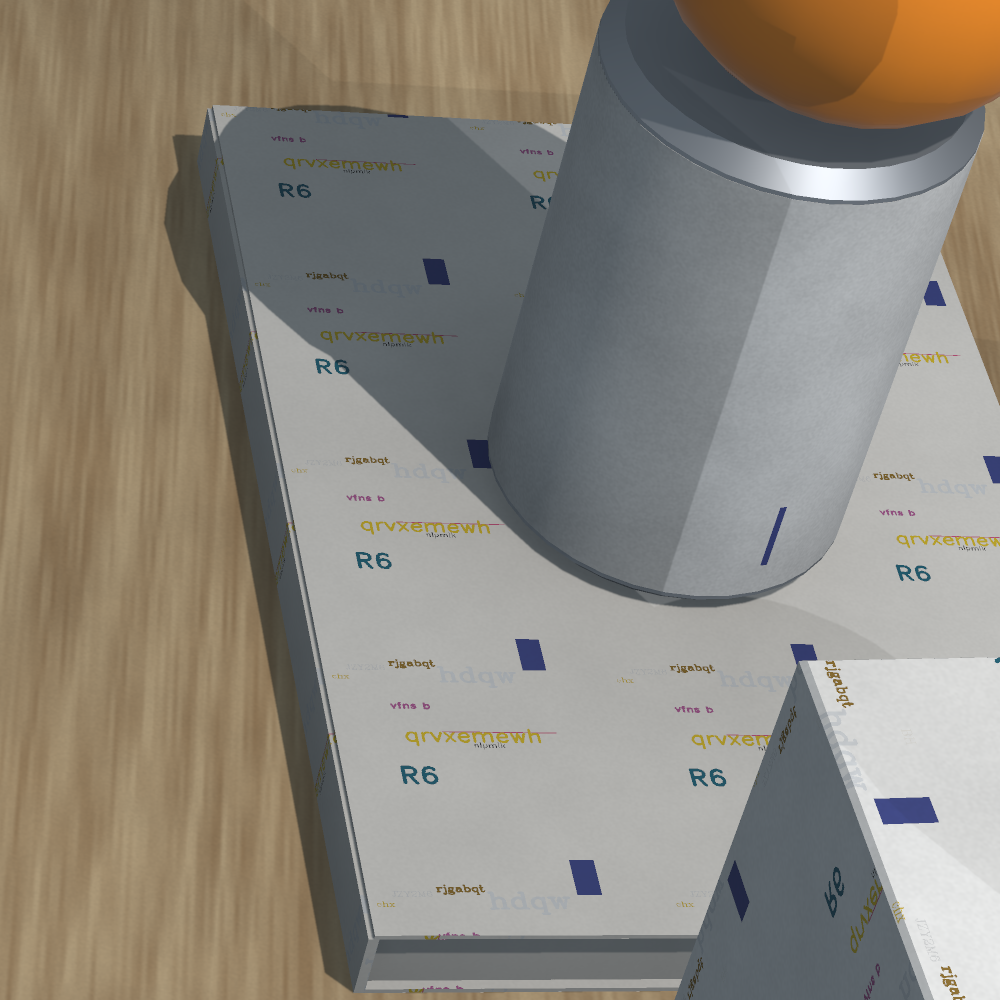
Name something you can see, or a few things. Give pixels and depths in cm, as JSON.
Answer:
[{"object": "can", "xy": [712, 317], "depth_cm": 73.2}]

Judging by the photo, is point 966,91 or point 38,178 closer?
point 966,91

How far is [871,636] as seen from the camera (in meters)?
0.789

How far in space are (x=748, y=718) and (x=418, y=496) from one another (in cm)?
8.1

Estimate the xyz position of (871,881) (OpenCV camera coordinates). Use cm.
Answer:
(4.7, 4.8, 50.2)

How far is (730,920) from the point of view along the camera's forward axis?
55.0cm

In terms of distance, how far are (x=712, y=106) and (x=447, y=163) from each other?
0.161 metres

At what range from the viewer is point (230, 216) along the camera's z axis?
84.5cm

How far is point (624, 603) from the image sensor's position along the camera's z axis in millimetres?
781

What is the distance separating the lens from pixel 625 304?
74.0 centimetres

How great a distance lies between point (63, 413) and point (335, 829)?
0.125m

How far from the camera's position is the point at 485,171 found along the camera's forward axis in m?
0.872

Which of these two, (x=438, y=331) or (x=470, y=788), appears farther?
(x=438, y=331)

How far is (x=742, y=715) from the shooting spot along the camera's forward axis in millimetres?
765

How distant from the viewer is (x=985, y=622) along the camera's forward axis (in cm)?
79.9

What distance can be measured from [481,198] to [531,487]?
0.348 feet

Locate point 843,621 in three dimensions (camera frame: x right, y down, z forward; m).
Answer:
(0.068, 0.024, 0.790)
